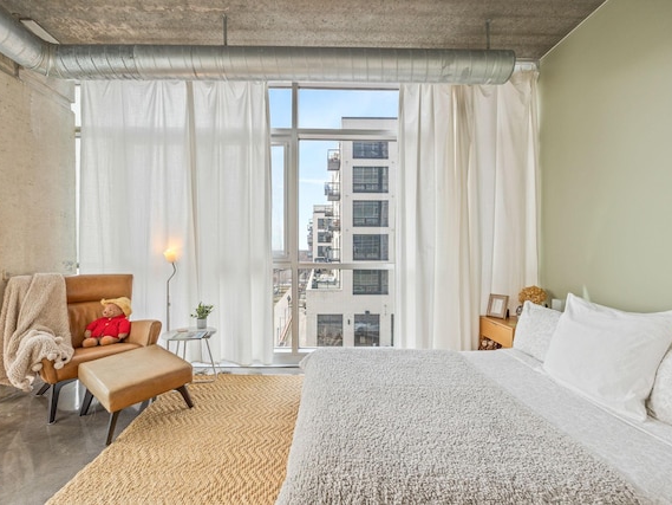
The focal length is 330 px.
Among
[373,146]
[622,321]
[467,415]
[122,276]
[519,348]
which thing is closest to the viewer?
[467,415]

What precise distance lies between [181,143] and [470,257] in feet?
9.81

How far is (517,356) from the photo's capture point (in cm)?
223

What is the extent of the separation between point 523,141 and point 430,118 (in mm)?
894

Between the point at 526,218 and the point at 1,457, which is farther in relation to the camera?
the point at 526,218

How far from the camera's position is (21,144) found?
2.72m

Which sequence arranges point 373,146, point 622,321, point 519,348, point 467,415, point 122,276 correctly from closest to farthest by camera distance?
point 467,415 < point 622,321 < point 519,348 < point 122,276 < point 373,146

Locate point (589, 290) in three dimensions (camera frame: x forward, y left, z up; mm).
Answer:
(2567, -1890, -282)

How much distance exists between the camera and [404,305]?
10.8ft

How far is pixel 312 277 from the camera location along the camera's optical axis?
3.53m

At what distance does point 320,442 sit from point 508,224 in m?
2.81

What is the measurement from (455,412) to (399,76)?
97.2 inches

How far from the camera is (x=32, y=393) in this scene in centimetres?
264

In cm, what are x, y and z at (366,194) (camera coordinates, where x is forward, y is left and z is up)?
(350, -31, 60)

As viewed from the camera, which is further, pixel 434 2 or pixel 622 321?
pixel 434 2

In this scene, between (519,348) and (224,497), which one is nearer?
(224,497)

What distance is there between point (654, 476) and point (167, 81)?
3980mm

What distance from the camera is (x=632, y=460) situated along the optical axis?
1.19 m

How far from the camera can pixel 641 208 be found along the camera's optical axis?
2.14m

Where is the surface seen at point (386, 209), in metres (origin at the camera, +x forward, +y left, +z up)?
(3.49, -0.52, 0.44)

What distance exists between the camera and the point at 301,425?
1.37m

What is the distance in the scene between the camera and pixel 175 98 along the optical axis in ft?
10.4

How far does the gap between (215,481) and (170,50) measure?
2937 mm
